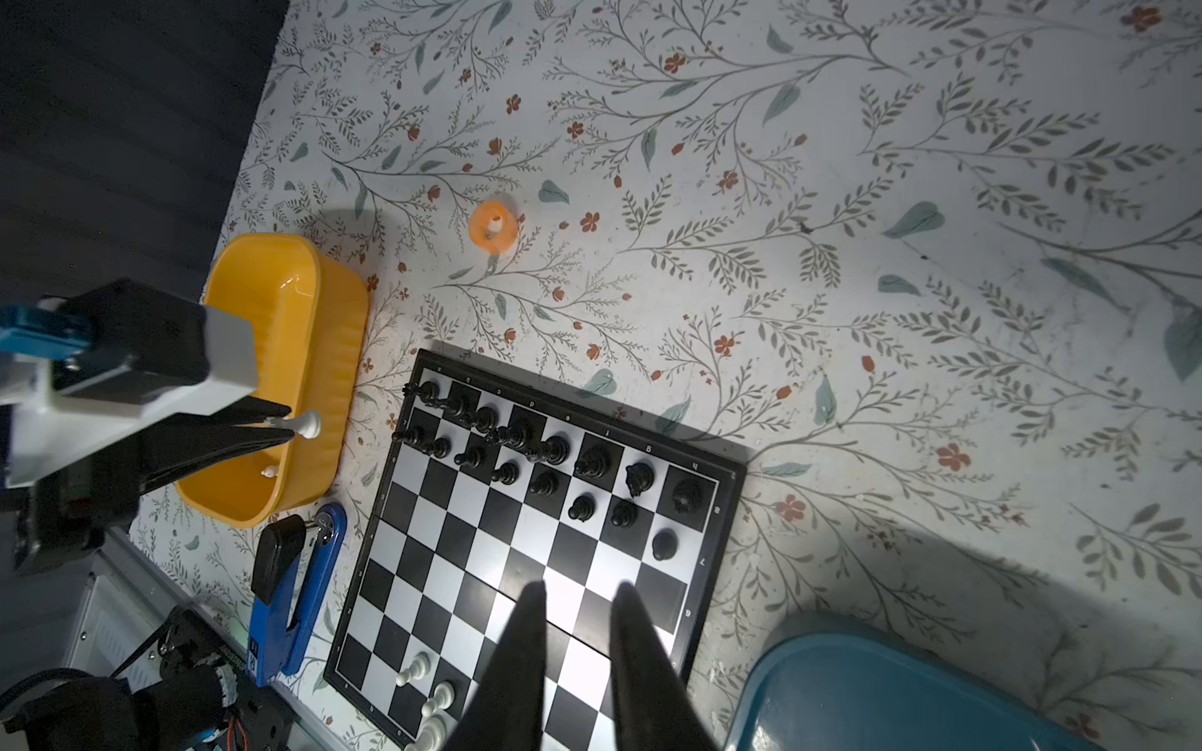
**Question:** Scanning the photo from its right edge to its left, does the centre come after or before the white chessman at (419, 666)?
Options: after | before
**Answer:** before

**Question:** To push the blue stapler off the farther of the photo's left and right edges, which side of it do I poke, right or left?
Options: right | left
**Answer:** left

